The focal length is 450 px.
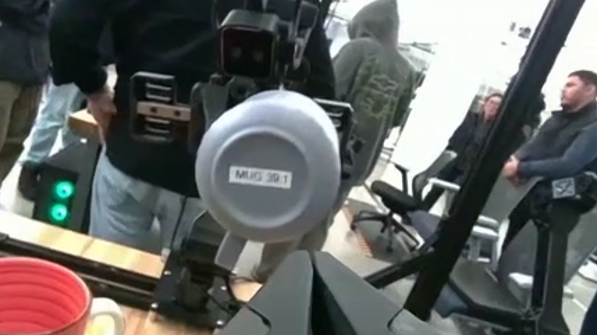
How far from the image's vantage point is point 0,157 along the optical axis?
2067 millimetres

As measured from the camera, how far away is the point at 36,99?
2096 mm

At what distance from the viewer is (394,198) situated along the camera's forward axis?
3673 millimetres

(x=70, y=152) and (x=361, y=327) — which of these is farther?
(x=70, y=152)

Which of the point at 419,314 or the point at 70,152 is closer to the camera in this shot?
the point at 419,314

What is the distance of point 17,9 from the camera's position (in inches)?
71.61

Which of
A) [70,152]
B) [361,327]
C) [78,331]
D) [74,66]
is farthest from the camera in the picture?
[70,152]

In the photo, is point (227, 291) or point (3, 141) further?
point (3, 141)

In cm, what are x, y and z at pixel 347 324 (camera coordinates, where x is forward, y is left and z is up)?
(7.1, -0.8, -2.5)

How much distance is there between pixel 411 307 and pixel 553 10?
489 millimetres

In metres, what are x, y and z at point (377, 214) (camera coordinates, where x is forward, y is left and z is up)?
(3.883, -0.673, -0.410)

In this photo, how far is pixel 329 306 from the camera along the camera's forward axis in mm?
81

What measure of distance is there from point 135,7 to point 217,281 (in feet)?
1.800

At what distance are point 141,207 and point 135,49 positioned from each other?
1.157 feet

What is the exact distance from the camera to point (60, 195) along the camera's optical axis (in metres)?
2.031

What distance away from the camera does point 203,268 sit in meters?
0.712

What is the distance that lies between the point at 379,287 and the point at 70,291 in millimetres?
539

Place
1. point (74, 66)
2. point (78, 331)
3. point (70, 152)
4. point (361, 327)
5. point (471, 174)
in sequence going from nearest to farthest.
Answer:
point (361, 327), point (78, 331), point (471, 174), point (74, 66), point (70, 152)

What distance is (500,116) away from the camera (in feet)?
2.204

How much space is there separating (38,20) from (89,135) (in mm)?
644

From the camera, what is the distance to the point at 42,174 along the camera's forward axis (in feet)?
6.674

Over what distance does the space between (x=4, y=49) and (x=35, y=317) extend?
1964 mm

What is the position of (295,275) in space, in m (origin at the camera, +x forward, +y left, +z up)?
(0.087, 0.001, -0.021)
